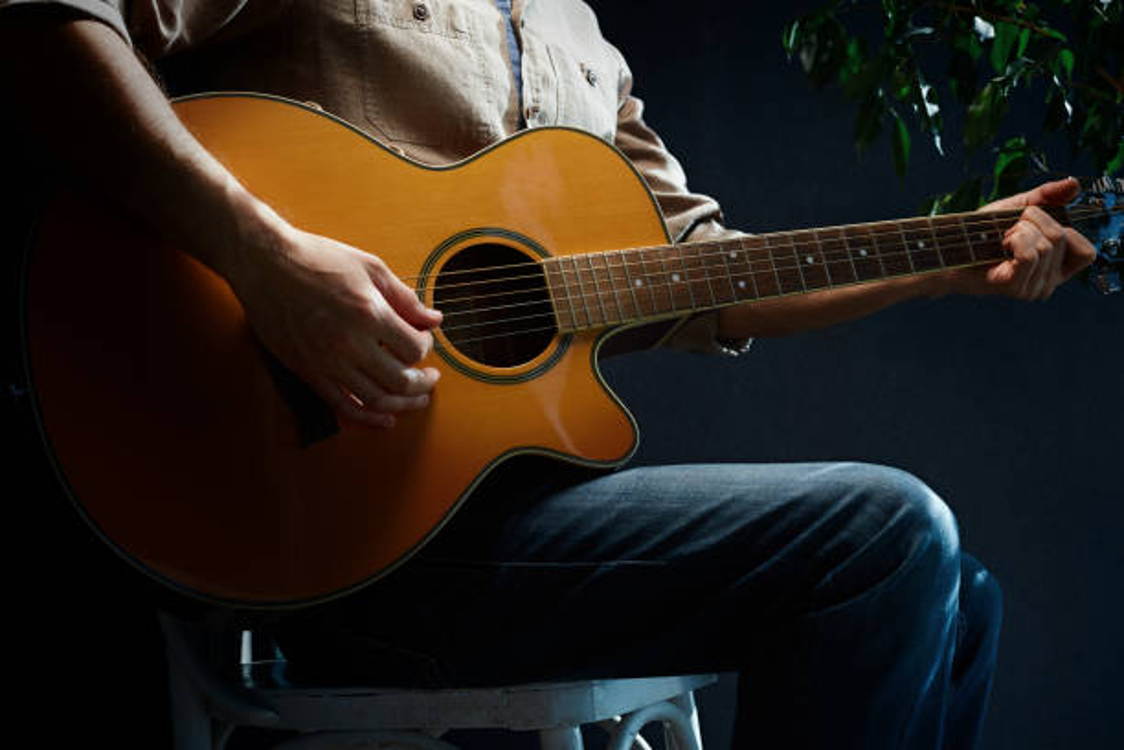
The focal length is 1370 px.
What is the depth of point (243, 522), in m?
0.900
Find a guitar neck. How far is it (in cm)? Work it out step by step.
Location: (764, 265)
Opposite edges: (551, 298), (1066, 221)
Size in the image = √((1066 − 551)² + (298 − 221)²) = 521 px
Real size ≈ 42.0 cm
Depth = focal length × real size / size in the image = 1370 × 42.0 / 521 = 110.4 cm
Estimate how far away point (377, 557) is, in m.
0.927
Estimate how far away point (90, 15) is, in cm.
89.7
